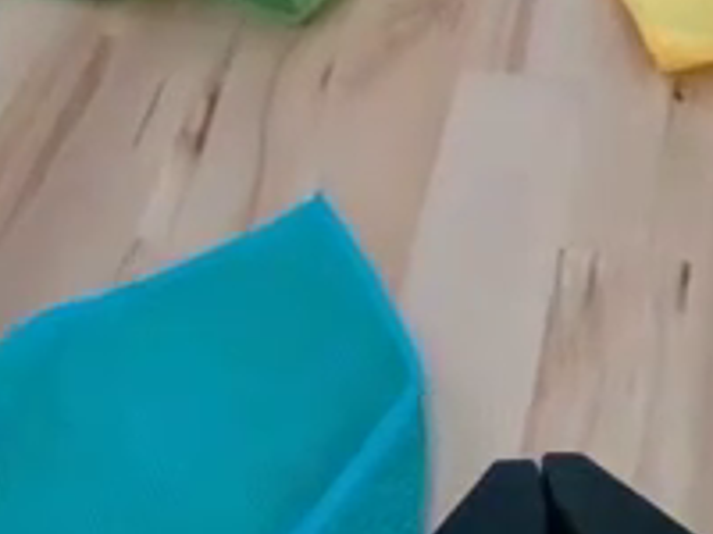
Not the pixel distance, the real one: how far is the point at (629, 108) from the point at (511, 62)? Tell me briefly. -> The point at (629, 108) and the point at (511, 62) are 0.044 meters apart.
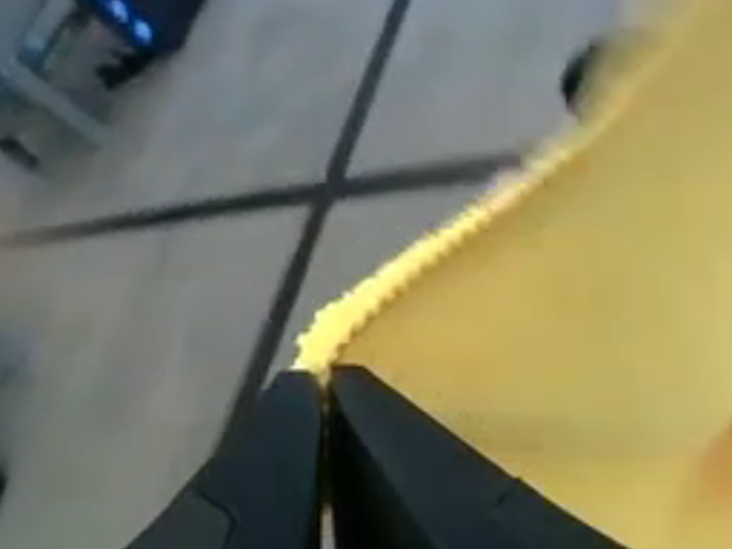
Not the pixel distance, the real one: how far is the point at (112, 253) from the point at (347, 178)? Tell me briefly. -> The point at (112, 253) and the point at (347, 178) are 0.971 meters apart.
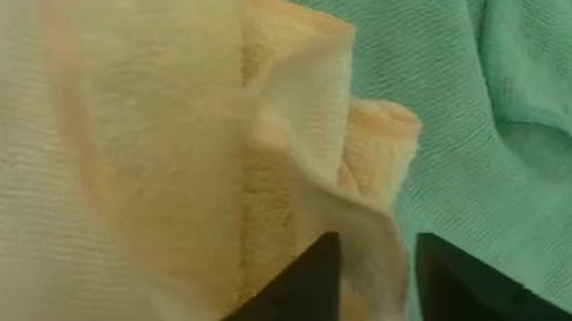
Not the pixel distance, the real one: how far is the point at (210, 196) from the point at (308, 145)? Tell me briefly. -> The point at (210, 196) and the point at (308, 145) are 0.029 meters apart.
